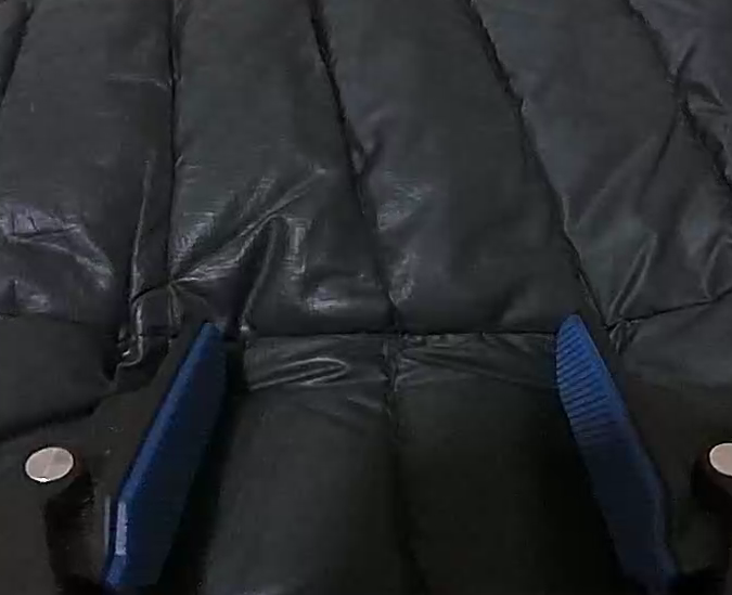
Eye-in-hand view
(1) Let me know the depth of the spot at 164,57. Measure in cm.
Solution: ~15 centimetres
(2) How distant is the spot at 426,40 from the spot at 270,287 (cm)?
Solution: ~7 centimetres
(3) i need the depth for the spot at 270,287
Measure in cm.
Solution: ~12 centimetres
(4) How much distance separates the camera from the spot at 432,151 (cm)?
Solution: ~13 centimetres
(5) how about the spot at 704,129, is it farther than 20 centimetres from the camera
True or false?
Solution: False
